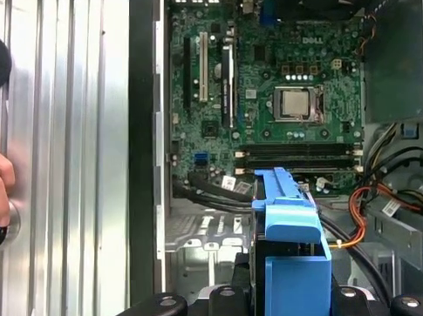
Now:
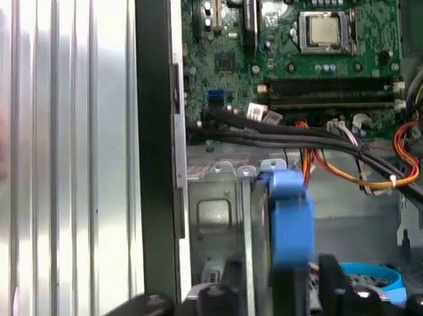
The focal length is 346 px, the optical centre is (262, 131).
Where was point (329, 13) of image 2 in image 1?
[300, 88]
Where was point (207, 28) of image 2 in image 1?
[195, 99]
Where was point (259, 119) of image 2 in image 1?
[231, 189]
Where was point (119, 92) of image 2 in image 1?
[121, 150]
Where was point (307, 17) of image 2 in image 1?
[281, 91]
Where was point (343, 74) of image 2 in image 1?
[311, 140]
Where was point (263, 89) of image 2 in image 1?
[240, 155]
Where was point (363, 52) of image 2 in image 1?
[329, 121]
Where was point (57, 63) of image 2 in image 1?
[70, 124]
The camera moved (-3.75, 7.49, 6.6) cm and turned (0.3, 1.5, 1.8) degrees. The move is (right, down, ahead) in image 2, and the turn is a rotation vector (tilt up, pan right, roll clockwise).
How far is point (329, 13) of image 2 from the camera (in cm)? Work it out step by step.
Match in image 1: (300, 88)
Lens distortion: small
With the camera's turn undone = (300, 88) rotated by (-0.3, -1.5, -1.8) degrees = (290, 89)
Disparity in y = 89 - 13 = 76 px
Pixels from centre = 89 - 131 = -42 px
Depth = (focal length * move down - pixels from centre * move ahead) / disparity = (346 * 7.49 - (-42) * 6.6) / 76 = (2591.54 - (-277.2)) / 76 = 2868.74 / 76 = 37.7 cm
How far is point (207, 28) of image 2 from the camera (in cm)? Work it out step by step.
Match in image 1: (195, 99)
Lens distortion: small
With the camera's turn undone = (195, 99) rotated by (-0.3, -1.5, -1.8) degrees = (185, 103)
Disparity in y = 103 - 28 = 75 px
Pixels from centre = 103 - 131 = -28 px
Depth = (focal length * move down - pixels from centre * move ahead) / disparity = (346 * 7.49 - (-28) * 6.6) / 75 = (2591.54 - (-184.8)) / 75 = 2776.34 / 75 = 37.0 cm
